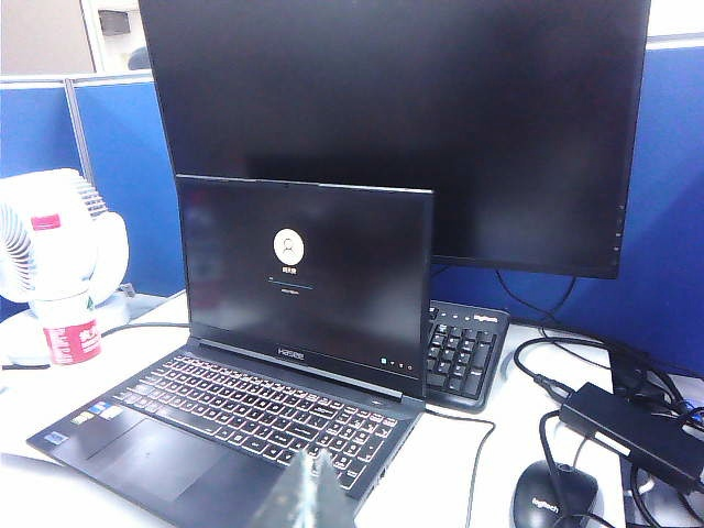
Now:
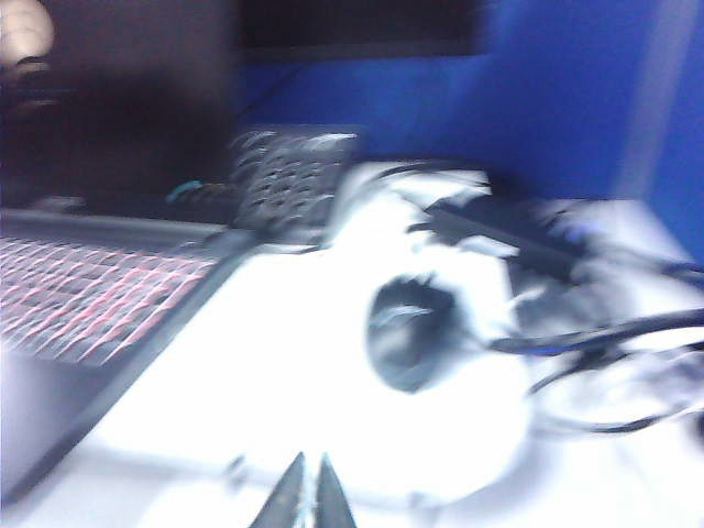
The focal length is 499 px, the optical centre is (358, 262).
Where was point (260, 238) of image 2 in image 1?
[424, 403]
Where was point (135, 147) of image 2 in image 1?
[348, 330]
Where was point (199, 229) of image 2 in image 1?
[381, 390]
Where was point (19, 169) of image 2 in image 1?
[264, 329]
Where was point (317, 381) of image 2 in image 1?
out of view
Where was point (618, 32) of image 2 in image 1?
out of view
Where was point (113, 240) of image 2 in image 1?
[322, 390]
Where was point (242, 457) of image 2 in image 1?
out of view
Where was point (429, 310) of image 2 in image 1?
[559, 510]
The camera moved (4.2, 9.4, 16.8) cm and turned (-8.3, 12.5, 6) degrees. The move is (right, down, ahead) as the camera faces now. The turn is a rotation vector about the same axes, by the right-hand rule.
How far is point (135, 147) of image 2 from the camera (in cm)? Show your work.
Match in image 1: (348, 330)
Lens distortion: small
Corrected for the turn = (348, 330) rotated by (8.3, -12.5, -6) degrees = (241, 264)
Disparity in y = 264 - 147 = 117 px
Pixels from centre = 264 - 262 = 2 px
Depth = (focal length * move down - pixels from centre * move ahead) / disparity = (499 * 9.4 - 2 * 16.8) / 117 = (4690.6 - 33.6) / 117 = 4657 / 117 = 39.8 cm
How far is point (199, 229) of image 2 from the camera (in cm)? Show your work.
Match in image 1: (381, 390)
Lens distortion: small
Corrected for the turn = (381, 390) rotated by (8.3, -12.5, -6) degrees = (282, 319)
Disparity in y = 319 - 229 = 90 px
Pixels from centre = 319 - 262 = 57 px
Depth = (focal length * move down - pixels from centre * move ahead) / disparity = (499 * 9.4 - 57 * 16.8) / 90 = (4690.6 - 957.6) / 90 = 3733 / 90 = 41.5 cm
